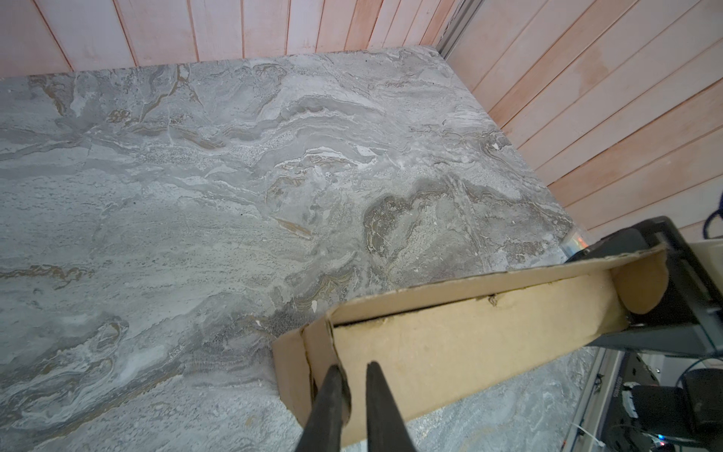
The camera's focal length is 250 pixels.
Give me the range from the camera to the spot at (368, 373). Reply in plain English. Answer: Close to 8.7 cm.
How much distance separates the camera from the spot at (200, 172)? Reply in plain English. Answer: It's roughly 30.9 cm from the lens.
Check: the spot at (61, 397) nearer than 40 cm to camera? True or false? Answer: true
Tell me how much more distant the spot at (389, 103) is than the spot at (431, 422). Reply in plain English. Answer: It's 21.2 cm deeper.
